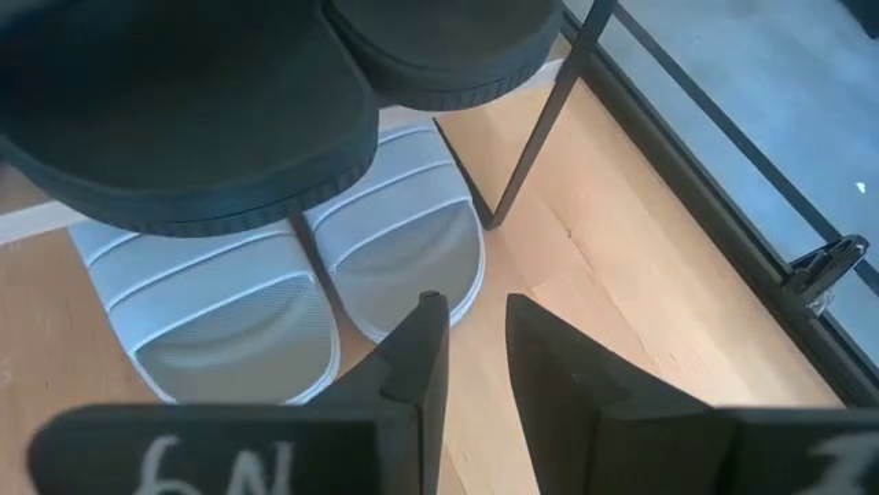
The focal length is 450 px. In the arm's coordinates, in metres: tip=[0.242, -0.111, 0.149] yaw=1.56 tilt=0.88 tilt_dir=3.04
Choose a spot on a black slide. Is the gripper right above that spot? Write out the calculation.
Black slide: pixel (447, 52)
Spot straight below the gripper: (425, 421)
Gap right in the picture ≈ -0.011 m (measured in the arm's xy plane; from this camera angle, the point appears right of the landing spot)
Gap up in the picture ≈ 0.069 m
Picture right, in the arm's axes = (cos(yaw), sin(yaw)) = (cos(1.56), sin(1.56)) = (0.011, 1.000)
Picture up, in the arm's axes = (-sin(yaw), cos(yaw)) = (-1.000, 0.011)
Move = gap right · picture right + gap up · picture up = -0.011 · (0.011, 1.000) + 0.069 · (-1.000, 0.011) = (-0.069, -0.010) m
New position = tip + move = (0.242, -0.111) + (-0.069, -0.010) = (0.173, -0.121) m
Distance to move = √((-0.069)² + (-0.010)²) = 0.070 m
Lined up (within 0.02 m)? 0.070 ≥ 0.02, so no
